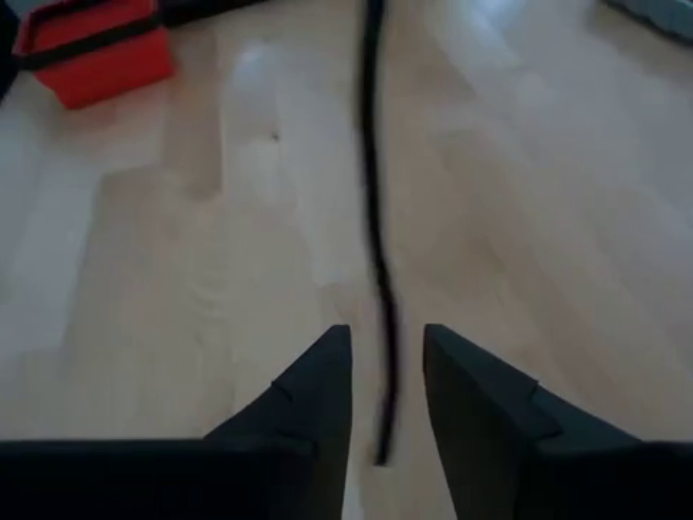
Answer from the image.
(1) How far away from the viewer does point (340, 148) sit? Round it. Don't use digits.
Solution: twenty-nine centimetres
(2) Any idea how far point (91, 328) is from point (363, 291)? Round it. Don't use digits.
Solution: fourteen centimetres
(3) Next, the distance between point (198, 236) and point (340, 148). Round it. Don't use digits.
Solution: ten centimetres
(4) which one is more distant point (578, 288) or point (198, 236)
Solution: point (198, 236)
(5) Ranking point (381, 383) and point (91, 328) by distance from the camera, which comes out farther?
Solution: point (91, 328)
